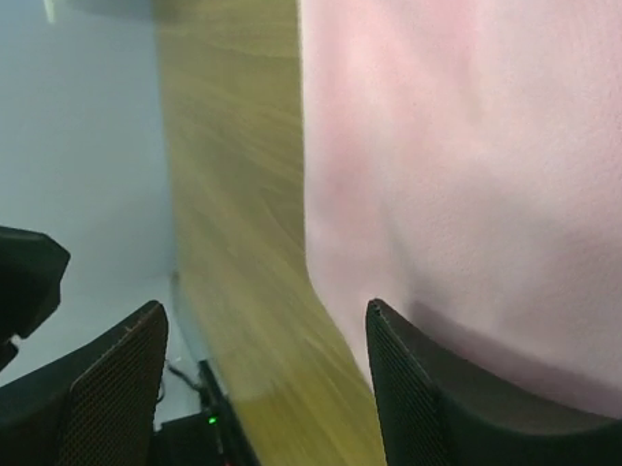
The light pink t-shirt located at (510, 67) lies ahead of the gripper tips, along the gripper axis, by 11mm.
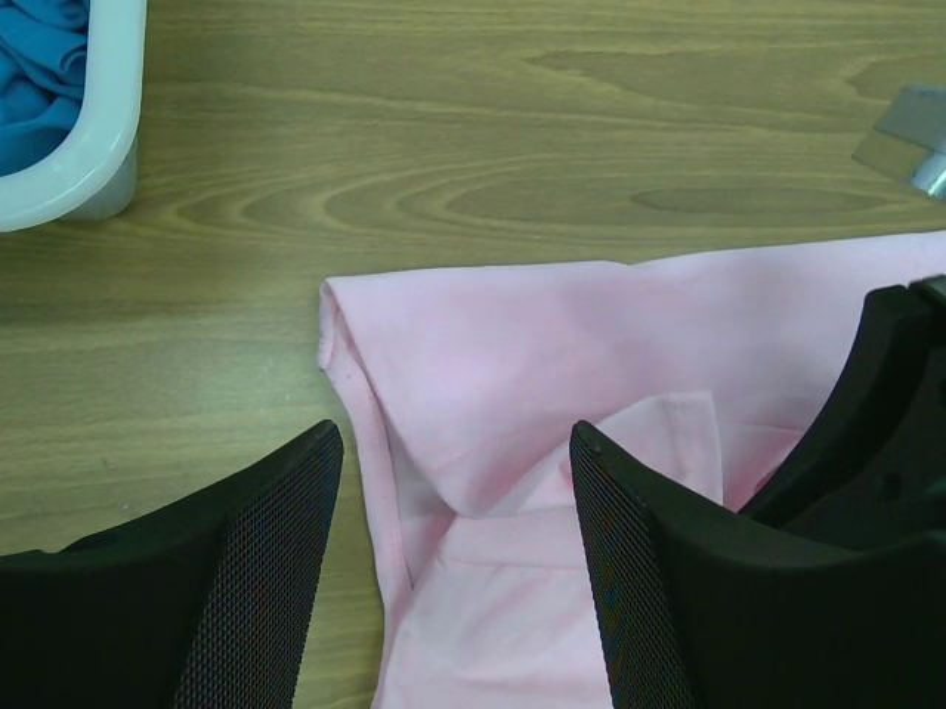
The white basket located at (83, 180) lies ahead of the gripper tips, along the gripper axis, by 51mm.
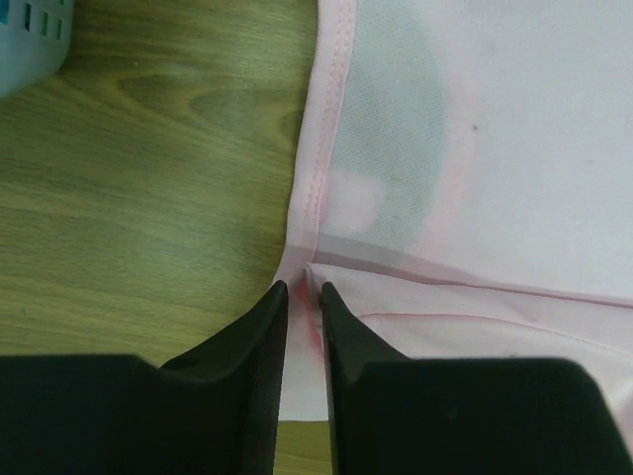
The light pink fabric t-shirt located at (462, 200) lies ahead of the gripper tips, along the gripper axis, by 41mm.
